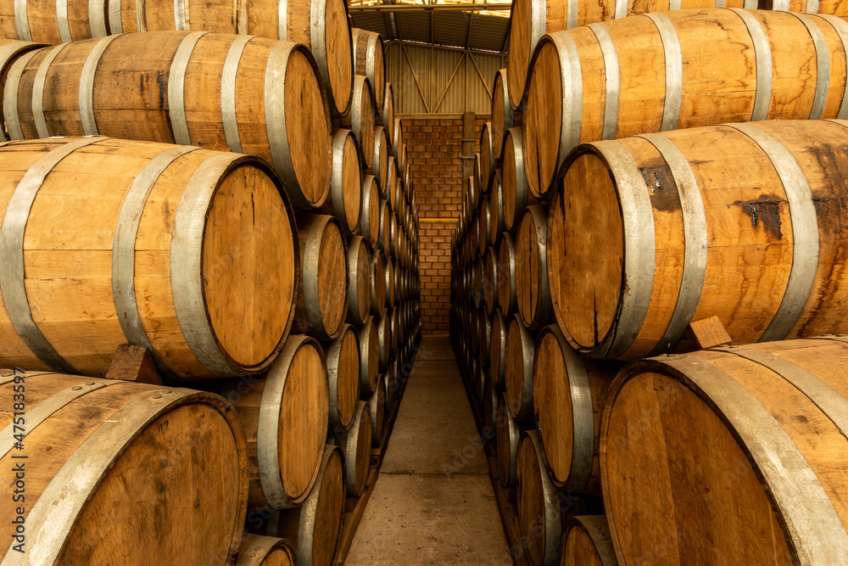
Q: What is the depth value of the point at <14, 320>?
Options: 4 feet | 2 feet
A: 4 feet
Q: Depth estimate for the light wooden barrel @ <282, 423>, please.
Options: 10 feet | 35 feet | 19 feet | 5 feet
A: 5 feet
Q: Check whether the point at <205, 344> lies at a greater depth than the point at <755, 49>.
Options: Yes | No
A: No
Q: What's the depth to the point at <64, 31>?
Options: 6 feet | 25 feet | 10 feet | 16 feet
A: 6 feet
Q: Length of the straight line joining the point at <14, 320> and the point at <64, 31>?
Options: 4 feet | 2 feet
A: 4 feet
